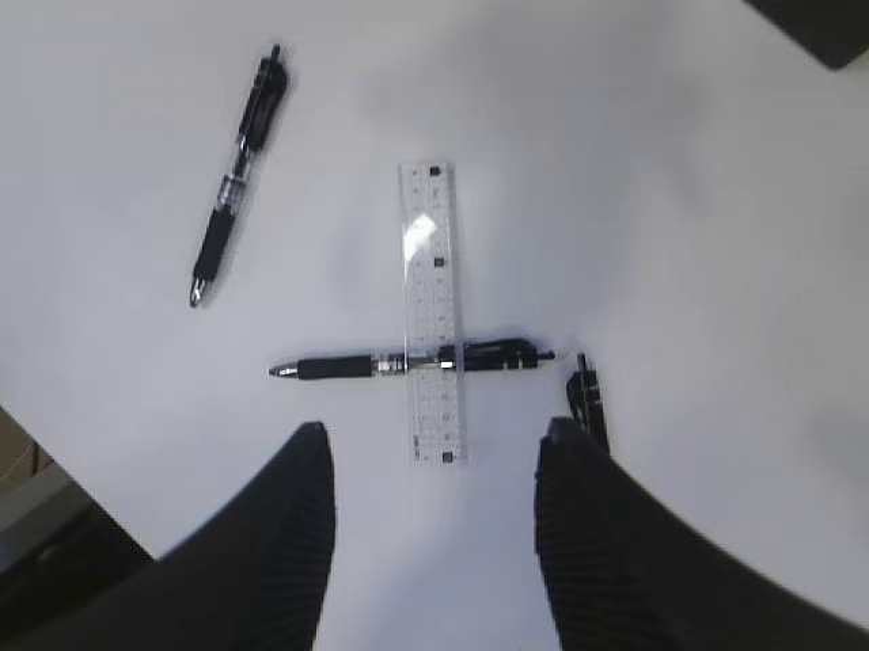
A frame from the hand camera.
- fingertip-to-crossed pen @ (408, 362) distance: 22.2cm
- jaw tips to the ruler @ (432, 312) forward along the gripper's axis: 21.0cm
- hand lateral shift for the ruler @ (432, 312): 0.4cm to the right
